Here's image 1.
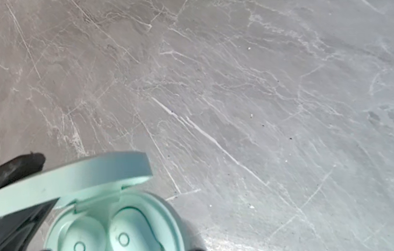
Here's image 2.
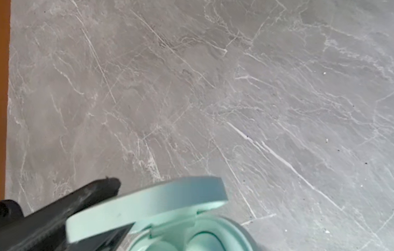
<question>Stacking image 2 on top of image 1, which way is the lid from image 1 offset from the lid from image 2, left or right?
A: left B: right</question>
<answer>A</answer>
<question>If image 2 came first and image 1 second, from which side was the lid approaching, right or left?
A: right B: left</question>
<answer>A</answer>
